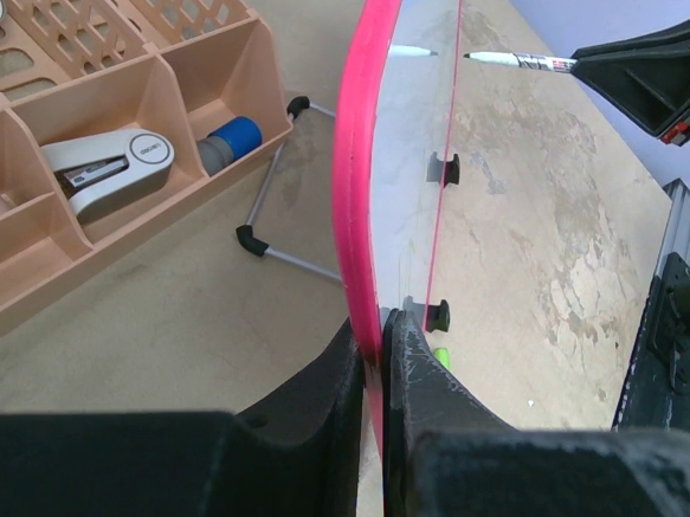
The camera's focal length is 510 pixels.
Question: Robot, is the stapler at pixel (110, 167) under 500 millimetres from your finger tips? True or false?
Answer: true

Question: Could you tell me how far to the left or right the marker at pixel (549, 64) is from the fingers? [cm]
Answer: right 10.9

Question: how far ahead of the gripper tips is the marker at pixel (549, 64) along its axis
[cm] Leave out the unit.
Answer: 26.5

